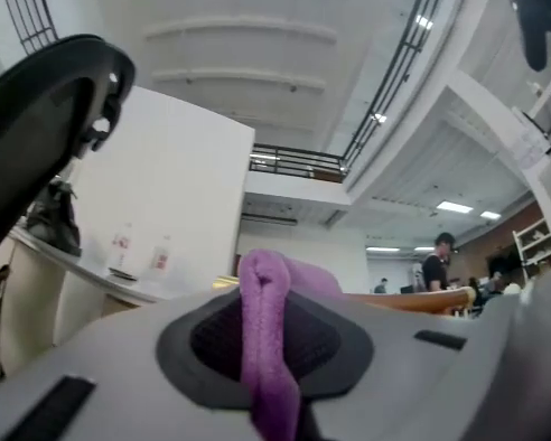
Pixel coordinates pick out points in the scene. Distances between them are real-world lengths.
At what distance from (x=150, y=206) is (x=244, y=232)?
2.719 metres

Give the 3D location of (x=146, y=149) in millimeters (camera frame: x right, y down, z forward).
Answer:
(-937, -508, 952)

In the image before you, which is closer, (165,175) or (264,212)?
(165,175)

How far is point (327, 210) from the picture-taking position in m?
3.331

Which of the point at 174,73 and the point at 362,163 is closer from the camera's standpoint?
the point at 362,163

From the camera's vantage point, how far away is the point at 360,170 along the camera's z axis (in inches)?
93.25

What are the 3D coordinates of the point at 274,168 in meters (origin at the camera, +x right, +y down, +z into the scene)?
(-0.002, -0.952, 2.980)

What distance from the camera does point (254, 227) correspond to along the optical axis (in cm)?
356.8

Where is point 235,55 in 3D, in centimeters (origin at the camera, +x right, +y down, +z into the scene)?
(-87.2, -397.0, 288.6)

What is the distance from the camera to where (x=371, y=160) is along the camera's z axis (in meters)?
2.161

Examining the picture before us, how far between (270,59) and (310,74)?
1068 mm

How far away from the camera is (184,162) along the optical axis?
958 millimetres

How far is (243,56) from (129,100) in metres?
3.285

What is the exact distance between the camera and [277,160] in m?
3.005

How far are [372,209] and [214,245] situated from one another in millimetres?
2901

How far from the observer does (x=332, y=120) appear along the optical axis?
148.15 inches

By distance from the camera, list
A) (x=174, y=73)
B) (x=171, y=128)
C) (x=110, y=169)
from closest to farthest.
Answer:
1. (x=110, y=169)
2. (x=171, y=128)
3. (x=174, y=73)

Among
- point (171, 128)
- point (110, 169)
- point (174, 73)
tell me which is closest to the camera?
point (110, 169)

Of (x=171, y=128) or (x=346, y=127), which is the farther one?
(x=346, y=127)

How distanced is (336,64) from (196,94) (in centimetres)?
383.9

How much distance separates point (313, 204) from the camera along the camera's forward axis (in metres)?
2.715

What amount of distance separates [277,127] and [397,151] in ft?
13.114

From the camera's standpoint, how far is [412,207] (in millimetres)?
3001
